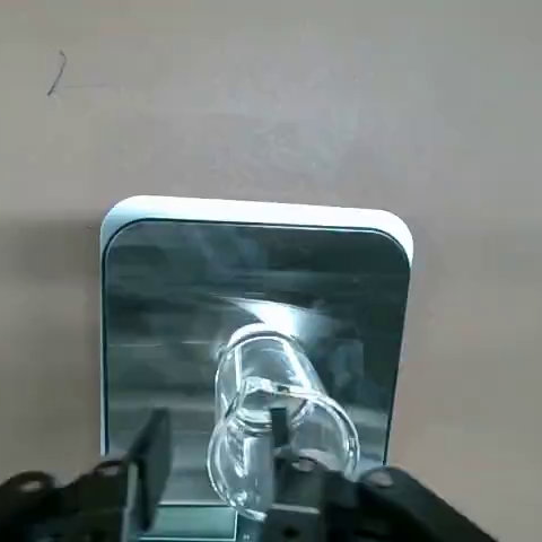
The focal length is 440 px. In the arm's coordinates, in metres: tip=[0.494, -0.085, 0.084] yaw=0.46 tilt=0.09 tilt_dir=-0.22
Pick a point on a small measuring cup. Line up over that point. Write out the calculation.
Small measuring cup: pixel (247, 444)
Going straight down, the gripper lands at: (222, 421)
Error right in the image ≈ 0.009 m
Error up in the image ≈ -0.004 m
Image right, in the arm's axes = (cos(yaw), sin(yaw)) = (cos(0.46), sin(0.46)) = (0.896, 0.444)
Image up, in the arm's axes = (-sin(yaw), cos(yaw)) = (-0.444, 0.896)
Move = error right · image right + error up · image up = 0.009 · (0.896, 0.444) + (-0.004) · (-0.444, 0.896) = (0.010, 0.000) m
New position = tip + move = (0.494, -0.085) + (0.010, 0.000) = (0.504, -0.085) m
Length of the move = √(0.010² + 0.000²) = 0.010 m
Lined up before the move (within 0.02 m)? 0.010 < 0.02, so yes
